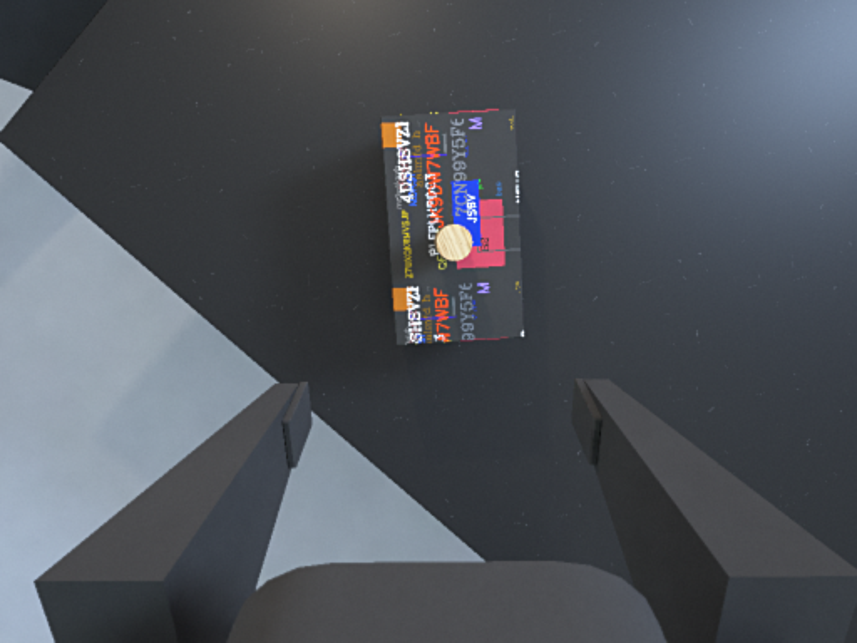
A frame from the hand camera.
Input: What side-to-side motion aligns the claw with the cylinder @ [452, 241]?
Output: Right 1.0cm.
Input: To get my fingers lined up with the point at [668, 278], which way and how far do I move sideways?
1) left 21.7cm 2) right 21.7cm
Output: 2
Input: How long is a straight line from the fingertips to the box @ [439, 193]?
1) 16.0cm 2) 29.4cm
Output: 2
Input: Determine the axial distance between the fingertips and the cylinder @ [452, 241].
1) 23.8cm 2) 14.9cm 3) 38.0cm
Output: 1
